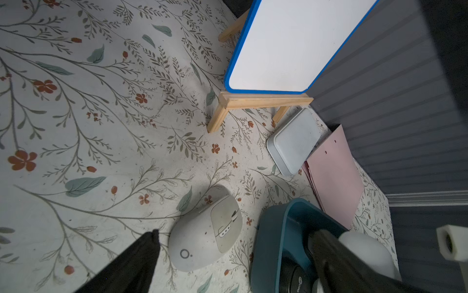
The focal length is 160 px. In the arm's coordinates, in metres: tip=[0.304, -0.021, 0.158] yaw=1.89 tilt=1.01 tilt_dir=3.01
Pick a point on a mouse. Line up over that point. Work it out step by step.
Mouse: at (205, 233)
Spot straight below the gripper: (167, 229)
Offset right in the image ≈ 0.036 m
Offset up in the image ≈ -0.003 m
Image right, in the arm's axes = (cos(yaw), sin(yaw)) = (cos(1.89), sin(1.89)) = (-0.314, 0.949)
Image up, in the arm's axes = (-sin(yaw), cos(yaw)) = (-0.949, -0.314)
Move = offset right × image right + offset up × image up = 0.036 × (-0.314, 0.949) + (-0.003) × (-0.949, -0.314) = (-0.008, 0.035) m
Target = tip + move = (0.304, -0.021) + (-0.008, 0.035) = (0.296, 0.014) m
Length of the move = √((-0.008)² + 0.035²) = 0.036 m
Lined up before moving (within 0.02 m)? 0.036 ≥ 0.02, so no
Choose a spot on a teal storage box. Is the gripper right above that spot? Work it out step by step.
Teal storage box: at (295, 228)
Spot straight below the gripper: (167, 229)
Offset right in the image ≈ 0.252 m
Offset up in the image ≈ -0.004 m
Image right, in the arm's axes = (cos(yaw), sin(yaw)) = (cos(1.89), sin(1.89)) = (-0.314, 0.949)
Image up, in the arm's axes = (-sin(yaw), cos(yaw)) = (-0.949, -0.314)
Move = offset right × image right + offset up × image up = 0.252 × (-0.314, 0.949) + (-0.004) × (-0.949, -0.314) = (-0.075, 0.240) m
Target = tip + move = (0.304, -0.021) + (-0.075, 0.240) = (0.229, 0.219) m
Length of the move = √((-0.075)² + 0.240²) = 0.251 m
Lined up (within 0.02 m)? 0.251 ≥ 0.02, so no
